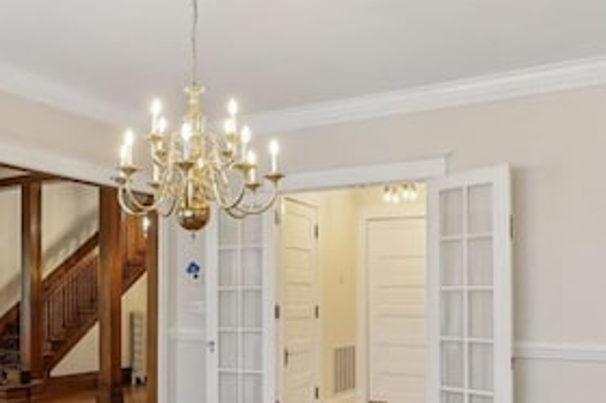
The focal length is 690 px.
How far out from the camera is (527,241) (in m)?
5.21

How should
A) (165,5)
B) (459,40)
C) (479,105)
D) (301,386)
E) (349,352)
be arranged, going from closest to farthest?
(165,5), (459,40), (479,105), (301,386), (349,352)

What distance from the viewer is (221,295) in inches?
249

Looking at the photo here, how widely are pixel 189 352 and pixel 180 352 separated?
0.28ft

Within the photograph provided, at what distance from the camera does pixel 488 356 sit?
5051mm

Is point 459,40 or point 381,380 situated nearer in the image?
point 459,40

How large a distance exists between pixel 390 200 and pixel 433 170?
2.60 m

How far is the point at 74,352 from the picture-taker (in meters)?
9.29

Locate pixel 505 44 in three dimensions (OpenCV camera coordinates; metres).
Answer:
(1.26, -0.96, 4.75)

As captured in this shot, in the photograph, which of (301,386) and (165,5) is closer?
(165,5)

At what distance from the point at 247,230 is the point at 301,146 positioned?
892 mm

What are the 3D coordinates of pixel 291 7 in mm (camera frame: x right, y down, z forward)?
(-90, -1067, 4070)

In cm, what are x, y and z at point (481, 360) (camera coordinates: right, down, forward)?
(128, 118, 509)

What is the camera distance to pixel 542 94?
5.29 m

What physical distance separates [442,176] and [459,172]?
0.43 feet

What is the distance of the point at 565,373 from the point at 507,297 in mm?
673

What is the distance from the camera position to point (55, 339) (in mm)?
9118

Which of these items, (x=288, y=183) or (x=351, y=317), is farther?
(x=351, y=317)

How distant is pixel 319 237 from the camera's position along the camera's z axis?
709 centimetres

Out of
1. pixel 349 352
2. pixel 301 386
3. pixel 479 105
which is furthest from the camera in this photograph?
pixel 349 352

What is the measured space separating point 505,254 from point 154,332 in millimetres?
3209

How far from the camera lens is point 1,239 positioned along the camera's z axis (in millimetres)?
9571

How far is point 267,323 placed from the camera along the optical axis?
6.04 meters
